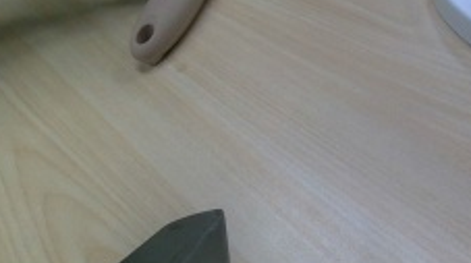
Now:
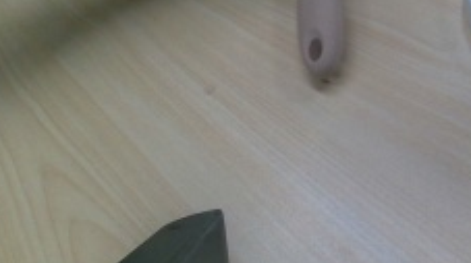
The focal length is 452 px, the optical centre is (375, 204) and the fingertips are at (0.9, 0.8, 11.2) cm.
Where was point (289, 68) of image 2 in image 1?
[257, 45]
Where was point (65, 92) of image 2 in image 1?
[33, 71]
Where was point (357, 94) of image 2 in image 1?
[323, 66]
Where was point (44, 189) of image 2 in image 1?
[20, 169]
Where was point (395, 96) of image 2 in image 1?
[359, 67]
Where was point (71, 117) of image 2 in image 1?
[41, 95]
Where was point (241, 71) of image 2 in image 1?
[211, 49]
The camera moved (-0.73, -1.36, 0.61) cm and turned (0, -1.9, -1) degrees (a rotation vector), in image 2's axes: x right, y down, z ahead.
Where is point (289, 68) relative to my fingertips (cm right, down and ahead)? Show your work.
In image 1: (257, 45)
Lens distortion: small
Without the rotation = (257, 45) rotated by (0, 1.9, 1) degrees = (276, 44)
Disparity in y = 44 − 68 = -24 px
Pixels from centre = 44 − 204 = -160 px
Depth = (focal length × move down − pixels from centre × move ahead) ÷ disparity = (452 × (-1.36) − (-160) × 0.61) ÷ (-24) = (-614.72 − (-97.6)) ÷ (-24) = -517.12 ÷ (-24) = 21.5 cm
Right of the camera = (x − centre x) × depth ÷ focal length = (289 − 375) × 21.5 ÷ 452 = -4.1 cm
Down from the camera = (y − centre y) × depth ÷ focal length = (68 − 204) × 21.5 ÷ 452 = -6.5 cm
From the fingertips = (right, down, depth) − fingertips = (-4.1, -6.5, 21.5) − (0.9, 0.8, 11.2) = (-5.0, -7.3, 10.3) cm
If I closed now, would that point be between the fingertips? no
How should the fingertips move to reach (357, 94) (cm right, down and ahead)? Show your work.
In image 1: (323, 66)
Lens distortion: small
Without the rotation = (323, 66) rotated by (0, 1.9, 1) degrees = (341, 66)
Disparity in y = 66 − 94 = -28 px
Pixels from centre = 66 − 204 = -138 px
Depth = (focal length × move down − pixels from centre × move ahead) ÷ disparity = (452 × (-1.36) − (-138) × 0.61) ÷ (-28) = (-614.72 − (-84.18)) ÷ (-28) = -530.54 ÷ (-28) = 18.9 cm
Right of the camera = (x − centre x) × depth ÷ focal length = (357 − 375) × 18.9 ÷ 452 = -0.8 cm
Down from the camera = (y − centre y) × depth ÷ focal length = (94 − 204) × 18.9 ÷ 452 = -4.6 cm
From the fingertips = (right, down, depth) − fingertips = (-0.8, -4.6, 18.9) − (0.9, 0.8, 11.2) = (-1.7, -5.4, 7.7) cm
If I closed now, would that point be between the fingertips? no
